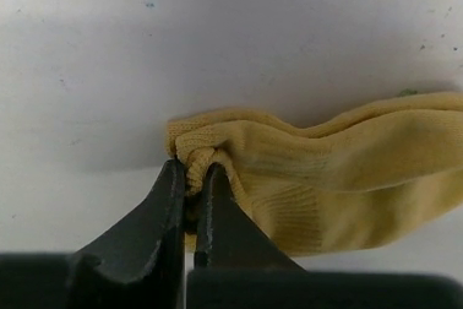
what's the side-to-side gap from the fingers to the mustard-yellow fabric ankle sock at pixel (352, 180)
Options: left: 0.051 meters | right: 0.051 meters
right: 0.051 meters
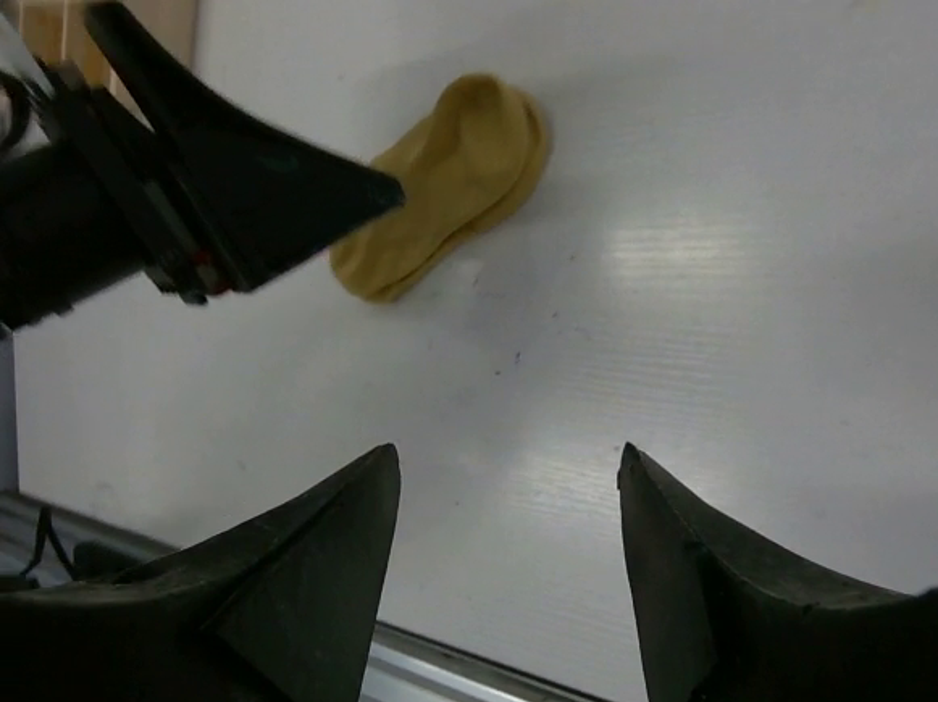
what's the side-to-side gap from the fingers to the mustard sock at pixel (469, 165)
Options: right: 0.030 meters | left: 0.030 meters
left: 0.030 meters
